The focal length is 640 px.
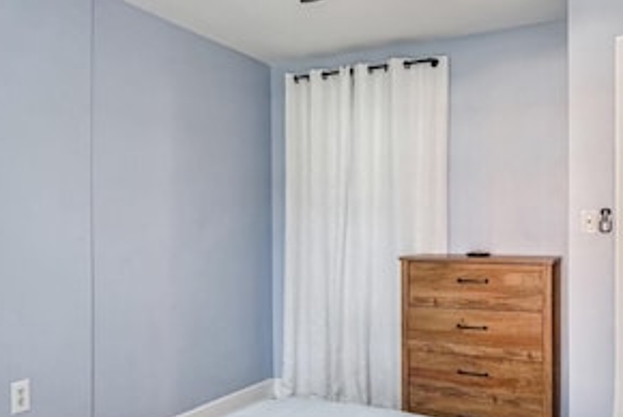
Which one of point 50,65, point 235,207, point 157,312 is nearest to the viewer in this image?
point 50,65

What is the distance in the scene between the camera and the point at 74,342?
9.10 ft

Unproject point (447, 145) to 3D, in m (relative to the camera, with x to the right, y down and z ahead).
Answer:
(0.79, -0.37, 3.84)

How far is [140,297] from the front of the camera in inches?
126

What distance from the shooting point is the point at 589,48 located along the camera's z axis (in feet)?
9.98

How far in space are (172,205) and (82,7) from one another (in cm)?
112

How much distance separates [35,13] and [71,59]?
0.25 meters

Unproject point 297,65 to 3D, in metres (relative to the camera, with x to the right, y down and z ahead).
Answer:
(-0.11, -0.96, 4.31)

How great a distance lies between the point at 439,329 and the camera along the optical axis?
11.2 ft

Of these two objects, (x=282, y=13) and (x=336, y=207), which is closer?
(x=282, y=13)

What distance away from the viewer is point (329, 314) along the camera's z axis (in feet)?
13.2

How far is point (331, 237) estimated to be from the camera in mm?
4010

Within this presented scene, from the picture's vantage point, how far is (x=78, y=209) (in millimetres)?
2809

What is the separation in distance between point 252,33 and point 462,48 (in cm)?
123

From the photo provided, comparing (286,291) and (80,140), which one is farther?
(286,291)

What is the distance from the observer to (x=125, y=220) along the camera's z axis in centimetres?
310

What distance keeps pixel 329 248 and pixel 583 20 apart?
1858mm

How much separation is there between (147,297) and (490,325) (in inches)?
69.2

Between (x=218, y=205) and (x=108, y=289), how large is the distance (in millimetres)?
1015

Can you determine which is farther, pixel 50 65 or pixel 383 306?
pixel 383 306

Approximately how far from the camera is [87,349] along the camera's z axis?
9.34 feet

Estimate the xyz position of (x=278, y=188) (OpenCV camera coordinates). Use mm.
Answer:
(-239, -138, 4329)

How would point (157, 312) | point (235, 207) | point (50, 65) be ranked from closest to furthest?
point (50, 65)
point (157, 312)
point (235, 207)
